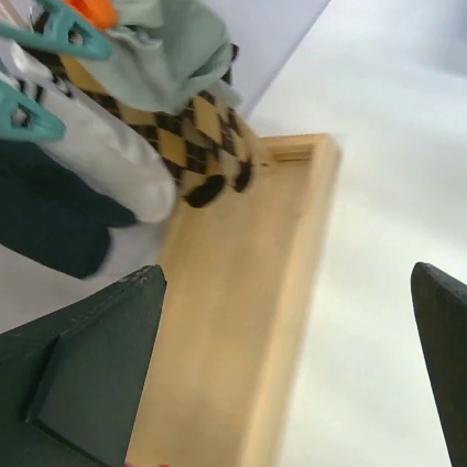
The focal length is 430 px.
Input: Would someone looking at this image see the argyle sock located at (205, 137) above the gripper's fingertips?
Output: Yes.
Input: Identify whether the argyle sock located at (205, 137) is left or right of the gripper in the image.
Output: Left.
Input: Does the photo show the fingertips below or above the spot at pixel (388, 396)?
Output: Above.
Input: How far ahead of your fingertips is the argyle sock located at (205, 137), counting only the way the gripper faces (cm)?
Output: 31.7 centimeters.
